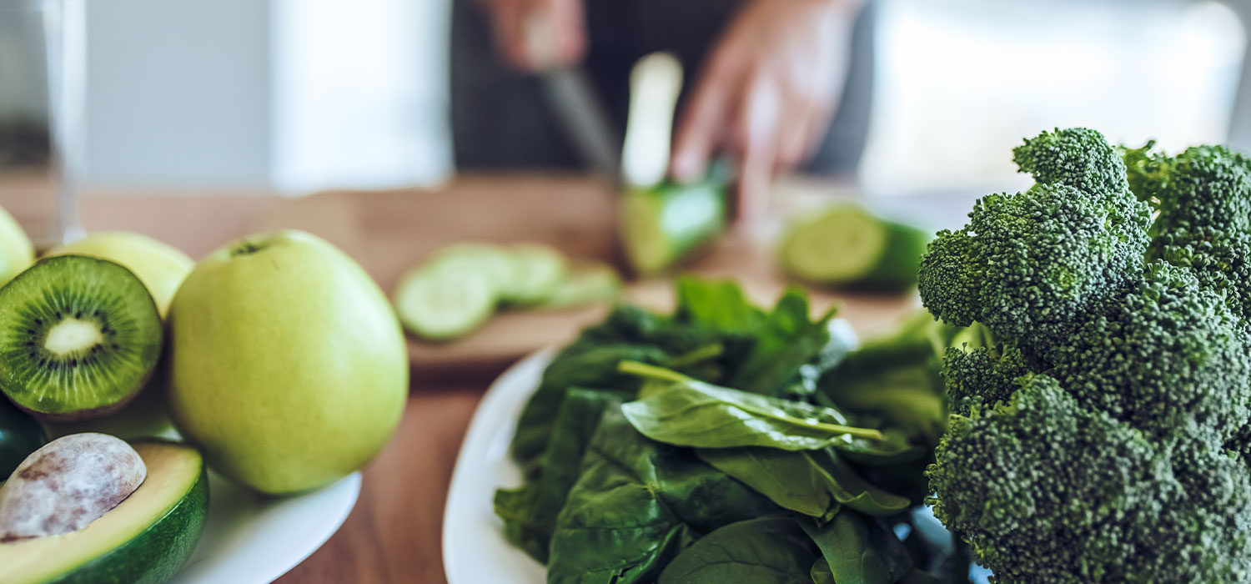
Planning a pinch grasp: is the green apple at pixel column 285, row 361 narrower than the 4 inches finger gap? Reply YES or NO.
YES.
